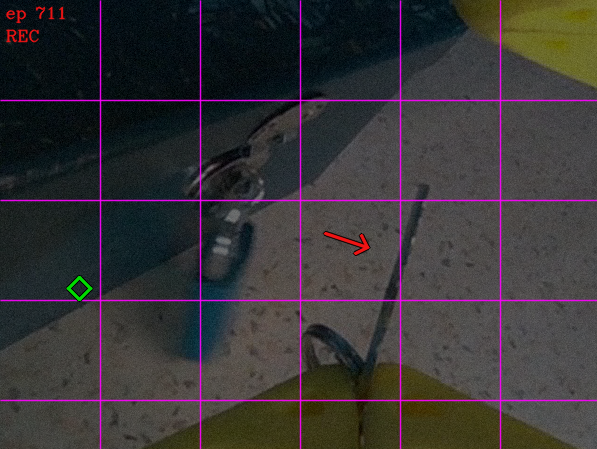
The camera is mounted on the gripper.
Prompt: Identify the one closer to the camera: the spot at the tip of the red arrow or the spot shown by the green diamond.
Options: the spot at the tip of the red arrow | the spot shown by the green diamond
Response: the spot shown by the green diamond

